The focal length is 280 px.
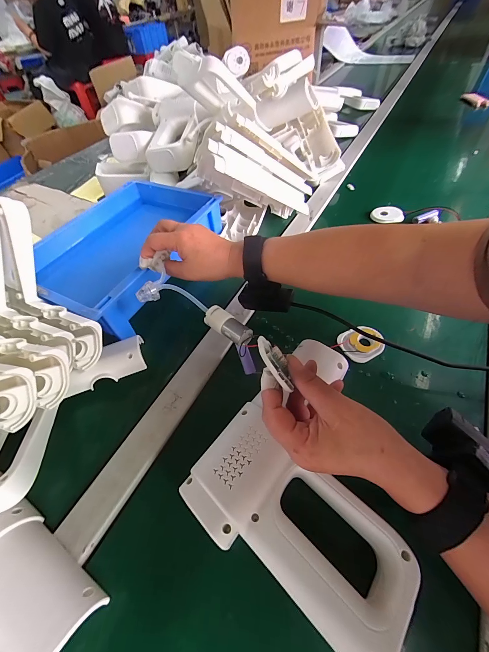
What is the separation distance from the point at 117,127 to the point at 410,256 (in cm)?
70.3

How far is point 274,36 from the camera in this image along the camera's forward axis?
0.88m

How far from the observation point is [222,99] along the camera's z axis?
0.55 metres

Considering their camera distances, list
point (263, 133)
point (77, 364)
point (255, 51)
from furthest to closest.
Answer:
1. point (255, 51)
2. point (263, 133)
3. point (77, 364)

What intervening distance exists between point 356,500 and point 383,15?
2772 mm

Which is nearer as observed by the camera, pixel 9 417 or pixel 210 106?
pixel 9 417

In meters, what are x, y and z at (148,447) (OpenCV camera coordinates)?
(-0.107, 0.135, 0.308)

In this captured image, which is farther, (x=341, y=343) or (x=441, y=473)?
(x=341, y=343)

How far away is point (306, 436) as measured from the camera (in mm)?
211

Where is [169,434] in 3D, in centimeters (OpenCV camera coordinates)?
(-8.6, 12.3, 31.7)

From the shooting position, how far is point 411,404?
0.32m

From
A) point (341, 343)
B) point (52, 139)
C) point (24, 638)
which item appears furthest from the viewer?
point (52, 139)

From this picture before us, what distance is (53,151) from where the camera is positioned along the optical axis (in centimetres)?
140.4

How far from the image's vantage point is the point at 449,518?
7.56 inches

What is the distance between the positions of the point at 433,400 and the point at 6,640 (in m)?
0.43

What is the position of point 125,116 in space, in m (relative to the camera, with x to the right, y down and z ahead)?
(-0.273, -0.481, 0.639)

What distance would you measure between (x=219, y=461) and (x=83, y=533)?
15.4cm

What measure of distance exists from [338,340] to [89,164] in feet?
2.88

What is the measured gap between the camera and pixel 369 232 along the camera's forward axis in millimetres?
281

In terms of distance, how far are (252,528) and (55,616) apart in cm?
15.8

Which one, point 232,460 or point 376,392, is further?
point 376,392

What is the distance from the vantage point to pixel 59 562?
24.5 centimetres

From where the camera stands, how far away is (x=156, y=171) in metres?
0.61
